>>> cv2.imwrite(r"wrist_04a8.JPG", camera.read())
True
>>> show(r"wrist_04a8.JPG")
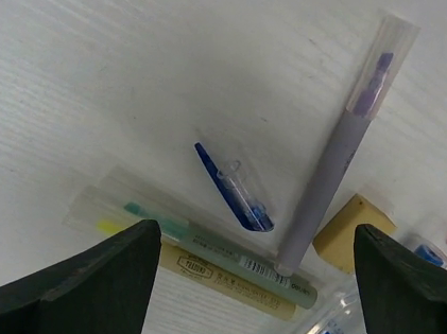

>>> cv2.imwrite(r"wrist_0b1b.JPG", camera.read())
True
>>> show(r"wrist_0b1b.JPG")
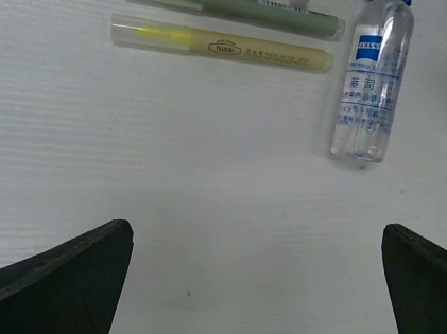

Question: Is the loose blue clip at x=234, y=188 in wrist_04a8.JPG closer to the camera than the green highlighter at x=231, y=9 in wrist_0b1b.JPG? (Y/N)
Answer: Y

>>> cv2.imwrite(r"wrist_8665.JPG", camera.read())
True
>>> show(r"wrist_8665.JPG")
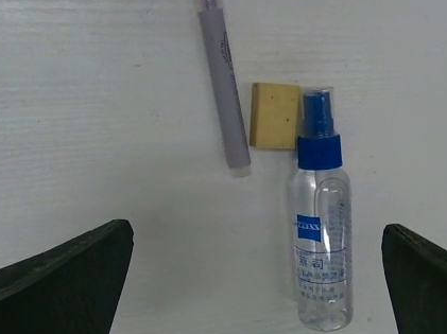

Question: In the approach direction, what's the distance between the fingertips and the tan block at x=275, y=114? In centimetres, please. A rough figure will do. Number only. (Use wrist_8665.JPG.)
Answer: 8

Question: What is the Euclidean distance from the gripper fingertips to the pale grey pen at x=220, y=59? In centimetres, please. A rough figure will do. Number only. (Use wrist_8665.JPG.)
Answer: 9

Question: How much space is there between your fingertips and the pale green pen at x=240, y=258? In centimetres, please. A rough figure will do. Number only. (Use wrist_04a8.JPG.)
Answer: 4

